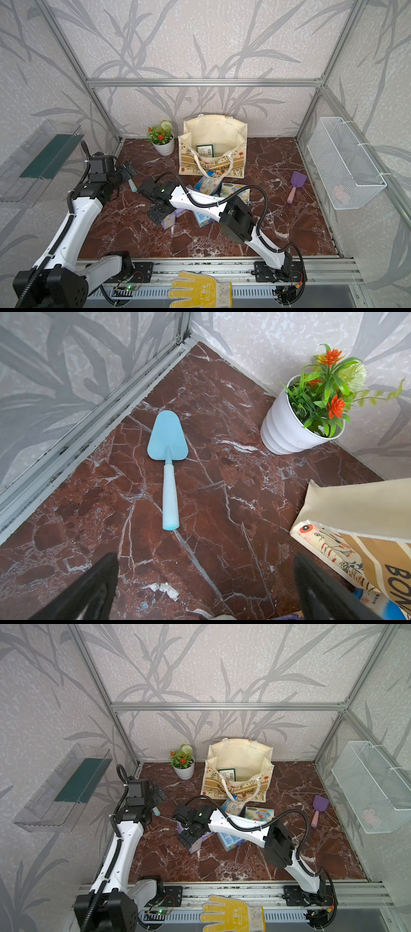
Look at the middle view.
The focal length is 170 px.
Check whether the distance from the camera to the blue shovel located at (168, 461) exceeds 5 inches. Write 1 for yes and 0 for no.
Answer: 1
Where along the depth axis is the surface at (286, 497), counting from the camera? Roughly is fine.
Answer: around 15 inches
For this image, determine the depth of the surface at (387, 590). Roughly is fine.
Answer: around 11 inches
